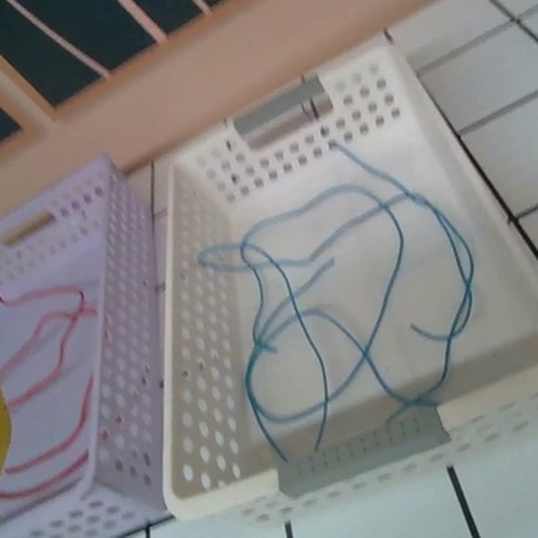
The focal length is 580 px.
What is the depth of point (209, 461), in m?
0.323
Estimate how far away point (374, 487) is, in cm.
30.8
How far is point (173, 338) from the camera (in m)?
0.355
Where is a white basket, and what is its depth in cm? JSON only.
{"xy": [505, 388], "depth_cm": 23.9}
